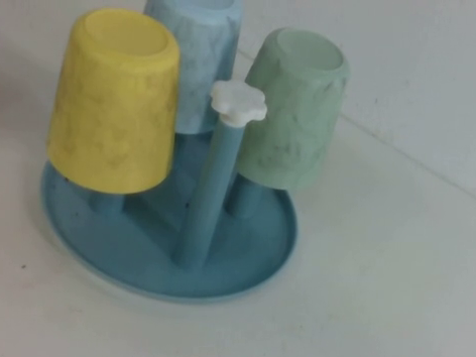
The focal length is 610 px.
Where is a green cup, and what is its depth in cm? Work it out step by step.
Position in the image: (301, 70)
Edges: (268, 187), (310, 32)
Apparent size = √((310 − 268)² + (187 − 32)²) = 161 px
Actual size ≈ 10.4 cm
Distance = focal length × actual size ÷ apparent size = 610 × 10.4 ÷ 161 = 39.4 cm
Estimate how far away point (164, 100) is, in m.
0.348
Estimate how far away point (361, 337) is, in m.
0.440
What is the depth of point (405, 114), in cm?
60.0
